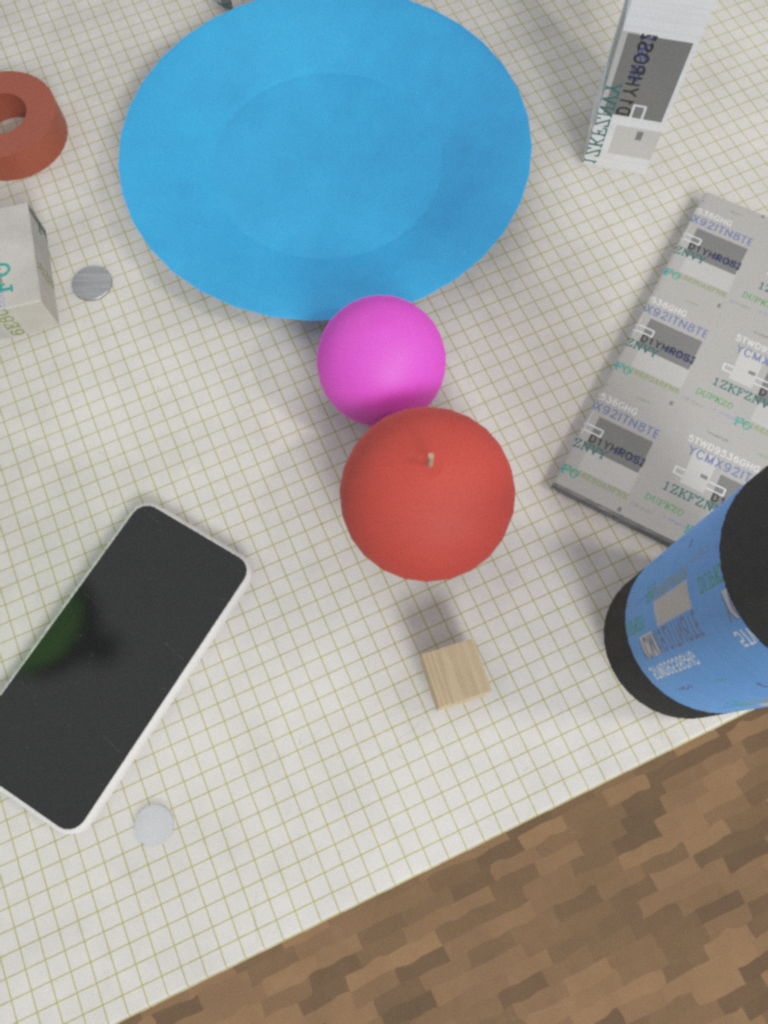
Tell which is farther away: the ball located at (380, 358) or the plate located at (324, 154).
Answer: the plate
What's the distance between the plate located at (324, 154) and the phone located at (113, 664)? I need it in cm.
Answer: 33 centimetres
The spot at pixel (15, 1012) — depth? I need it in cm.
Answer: 35 centimetres
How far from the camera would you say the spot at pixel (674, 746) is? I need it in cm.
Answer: 38 centimetres
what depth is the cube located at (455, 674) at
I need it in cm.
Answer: 37 centimetres
